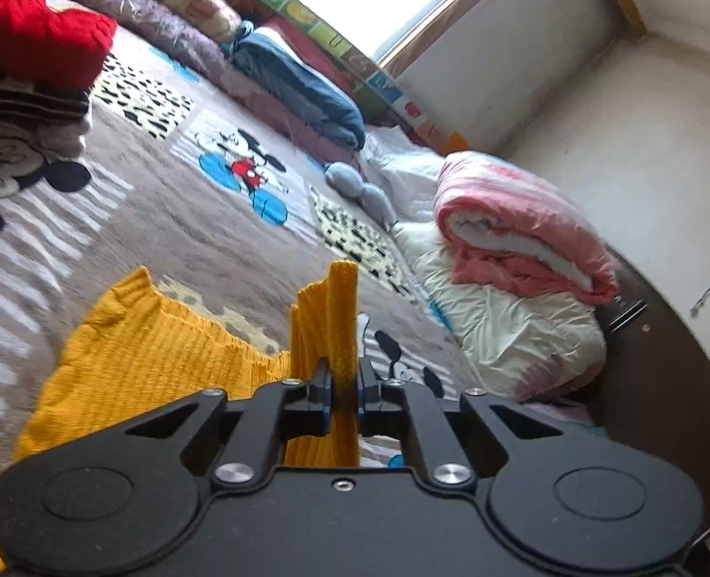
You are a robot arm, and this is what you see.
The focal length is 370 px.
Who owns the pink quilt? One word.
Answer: Unknown
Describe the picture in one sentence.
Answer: A black gripper holds part of a yellow ribbed garment over a grey cartoon-patterned bed cover, with folded bedding and clothes around it.
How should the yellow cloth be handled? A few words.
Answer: Grip gently, lift without snagging.
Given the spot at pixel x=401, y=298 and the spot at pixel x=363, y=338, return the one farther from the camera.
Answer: the spot at pixel x=401, y=298
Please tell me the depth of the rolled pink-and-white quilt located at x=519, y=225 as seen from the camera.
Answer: 86.4cm
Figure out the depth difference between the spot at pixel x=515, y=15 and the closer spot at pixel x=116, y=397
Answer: 111.7cm
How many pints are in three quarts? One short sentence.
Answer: Three quarts is six pints.
